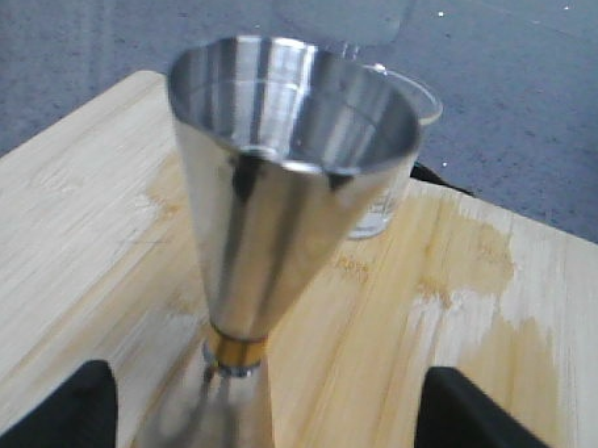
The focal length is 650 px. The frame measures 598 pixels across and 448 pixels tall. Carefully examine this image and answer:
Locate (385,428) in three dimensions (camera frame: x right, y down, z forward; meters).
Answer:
(0.027, 0.064, 0.206)

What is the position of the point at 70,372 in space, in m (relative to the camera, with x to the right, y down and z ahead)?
(-0.068, 0.044, 0.191)

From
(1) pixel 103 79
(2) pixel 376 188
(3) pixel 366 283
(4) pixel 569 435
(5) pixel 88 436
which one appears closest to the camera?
(5) pixel 88 436

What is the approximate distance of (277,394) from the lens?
0.669ft

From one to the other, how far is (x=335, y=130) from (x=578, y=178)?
1.074 ft

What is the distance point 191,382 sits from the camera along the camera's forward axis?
17.3cm

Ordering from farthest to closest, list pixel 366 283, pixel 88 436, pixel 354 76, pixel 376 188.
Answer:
pixel 366 283 → pixel 354 76 → pixel 376 188 → pixel 88 436

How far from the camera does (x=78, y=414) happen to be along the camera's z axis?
3.53 inches

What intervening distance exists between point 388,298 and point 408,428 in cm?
5.9

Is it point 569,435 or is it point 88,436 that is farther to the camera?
point 569,435

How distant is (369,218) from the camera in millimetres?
288

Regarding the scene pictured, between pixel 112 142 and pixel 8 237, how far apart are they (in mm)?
77

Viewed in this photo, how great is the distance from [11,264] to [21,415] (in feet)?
0.20

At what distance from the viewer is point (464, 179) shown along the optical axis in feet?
1.25

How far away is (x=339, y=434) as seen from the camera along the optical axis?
199 mm

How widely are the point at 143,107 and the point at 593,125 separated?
345mm

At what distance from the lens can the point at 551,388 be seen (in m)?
0.24

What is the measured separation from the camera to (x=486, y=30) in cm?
61.2

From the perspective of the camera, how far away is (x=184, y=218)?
260 millimetres

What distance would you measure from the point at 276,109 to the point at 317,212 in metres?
0.04

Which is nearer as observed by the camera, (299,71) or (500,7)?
(299,71)

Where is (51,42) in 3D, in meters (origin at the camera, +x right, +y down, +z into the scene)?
(-0.146, -0.107, 0.381)

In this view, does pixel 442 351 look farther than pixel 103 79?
No
